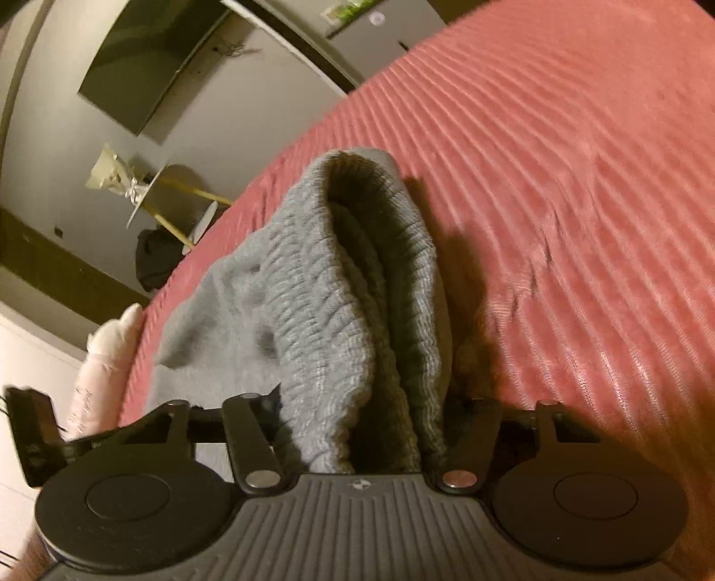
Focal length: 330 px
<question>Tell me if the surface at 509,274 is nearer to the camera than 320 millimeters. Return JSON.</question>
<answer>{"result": true}</answer>
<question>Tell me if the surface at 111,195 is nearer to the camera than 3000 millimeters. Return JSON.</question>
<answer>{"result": true}</answer>
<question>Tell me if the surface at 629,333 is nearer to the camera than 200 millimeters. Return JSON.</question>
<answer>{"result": true}</answer>
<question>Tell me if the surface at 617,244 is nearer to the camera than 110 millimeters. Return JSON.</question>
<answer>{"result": false}</answer>
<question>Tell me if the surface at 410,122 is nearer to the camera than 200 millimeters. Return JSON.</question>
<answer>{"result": false}</answer>
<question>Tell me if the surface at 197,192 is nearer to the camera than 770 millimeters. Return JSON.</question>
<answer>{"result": false}</answer>
